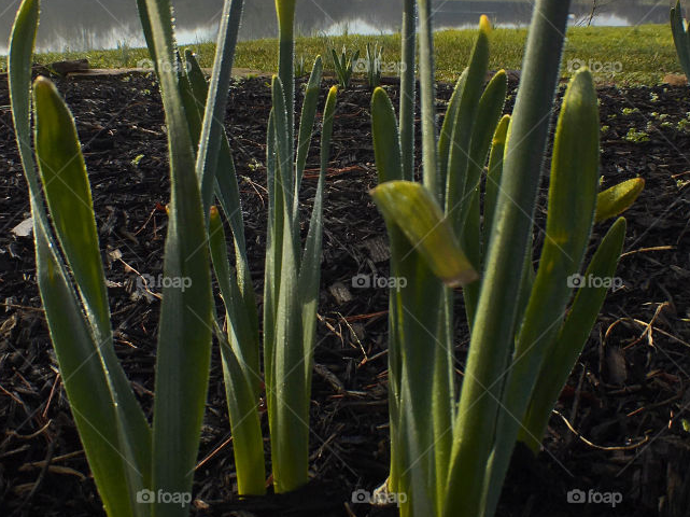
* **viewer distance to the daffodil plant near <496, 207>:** 0.226 m
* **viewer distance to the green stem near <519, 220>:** 0.212 m
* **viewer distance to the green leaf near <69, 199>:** 0.247 m
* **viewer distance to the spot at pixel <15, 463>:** 0.346 m
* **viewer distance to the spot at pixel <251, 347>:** 0.317 m
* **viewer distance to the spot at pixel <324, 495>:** 0.316 m
